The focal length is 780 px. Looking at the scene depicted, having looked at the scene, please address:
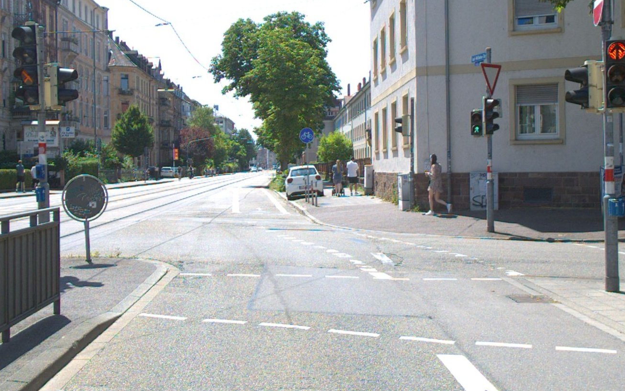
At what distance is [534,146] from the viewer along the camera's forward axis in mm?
22362

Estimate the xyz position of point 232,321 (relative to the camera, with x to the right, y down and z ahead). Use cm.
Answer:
(-81, 121, 788)

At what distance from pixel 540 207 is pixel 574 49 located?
430cm

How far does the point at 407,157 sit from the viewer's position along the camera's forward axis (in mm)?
25593

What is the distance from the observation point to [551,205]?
72.8 ft

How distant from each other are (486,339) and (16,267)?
4.19 meters

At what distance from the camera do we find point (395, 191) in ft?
90.6

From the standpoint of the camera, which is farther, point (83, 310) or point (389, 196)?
point (389, 196)

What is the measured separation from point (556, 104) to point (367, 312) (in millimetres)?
15551

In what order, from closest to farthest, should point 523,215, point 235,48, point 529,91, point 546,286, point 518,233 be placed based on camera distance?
point 546,286
point 518,233
point 523,215
point 529,91
point 235,48

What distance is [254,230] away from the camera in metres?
18.9

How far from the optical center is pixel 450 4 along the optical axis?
75.2ft

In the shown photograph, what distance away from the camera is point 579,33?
21769 millimetres

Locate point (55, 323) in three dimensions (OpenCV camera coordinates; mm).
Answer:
(-2346, 1110, 7064)

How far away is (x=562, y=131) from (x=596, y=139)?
36.6 inches

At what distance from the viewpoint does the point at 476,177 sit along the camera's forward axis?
22548 millimetres

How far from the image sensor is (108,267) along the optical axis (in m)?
11.2

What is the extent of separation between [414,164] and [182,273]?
13.6 metres

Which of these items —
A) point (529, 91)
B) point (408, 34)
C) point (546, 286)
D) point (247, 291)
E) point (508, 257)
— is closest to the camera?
point (247, 291)

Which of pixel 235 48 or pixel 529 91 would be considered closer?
pixel 529 91

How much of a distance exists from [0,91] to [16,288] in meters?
58.2

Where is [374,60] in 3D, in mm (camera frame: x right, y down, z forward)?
(2715, -5625, 33944)

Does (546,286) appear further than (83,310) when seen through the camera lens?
Yes
